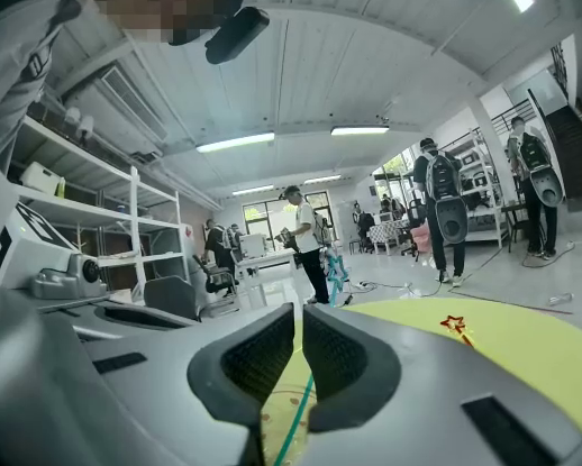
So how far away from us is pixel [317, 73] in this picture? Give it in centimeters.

169.9 cm

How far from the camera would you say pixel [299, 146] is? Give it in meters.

3.494 m

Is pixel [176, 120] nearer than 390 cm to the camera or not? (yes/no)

yes

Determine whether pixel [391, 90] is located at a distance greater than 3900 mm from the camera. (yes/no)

no

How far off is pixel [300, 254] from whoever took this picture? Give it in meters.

2.094 m

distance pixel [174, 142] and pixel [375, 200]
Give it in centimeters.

544.1 cm

